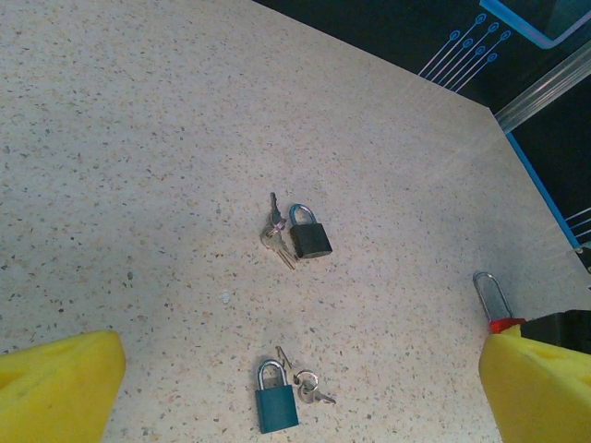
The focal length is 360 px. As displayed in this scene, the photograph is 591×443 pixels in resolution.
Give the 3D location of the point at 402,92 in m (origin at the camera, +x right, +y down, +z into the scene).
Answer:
(0.174, -0.209, 0.584)

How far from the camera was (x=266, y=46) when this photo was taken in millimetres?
447

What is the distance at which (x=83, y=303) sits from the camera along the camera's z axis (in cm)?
20.7

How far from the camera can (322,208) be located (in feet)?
1.15

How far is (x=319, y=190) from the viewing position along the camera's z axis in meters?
0.36

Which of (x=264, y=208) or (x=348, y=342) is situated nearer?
(x=348, y=342)

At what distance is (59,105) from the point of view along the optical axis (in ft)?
0.86

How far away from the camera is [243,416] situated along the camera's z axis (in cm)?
22.0

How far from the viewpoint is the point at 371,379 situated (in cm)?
28.0

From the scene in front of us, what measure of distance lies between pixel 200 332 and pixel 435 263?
0.27m

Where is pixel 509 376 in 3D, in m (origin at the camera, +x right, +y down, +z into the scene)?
(0.049, 0.035, 0.081)

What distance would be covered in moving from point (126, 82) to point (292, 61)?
226 mm

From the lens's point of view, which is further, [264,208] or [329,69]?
[329,69]

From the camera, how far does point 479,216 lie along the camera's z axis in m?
0.51

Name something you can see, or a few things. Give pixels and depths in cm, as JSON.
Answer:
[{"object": "keys", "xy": [314, 394], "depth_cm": 24.9}]

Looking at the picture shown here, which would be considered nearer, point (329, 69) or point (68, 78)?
point (68, 78)

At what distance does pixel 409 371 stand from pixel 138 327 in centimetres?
22.0

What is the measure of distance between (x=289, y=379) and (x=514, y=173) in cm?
61.7
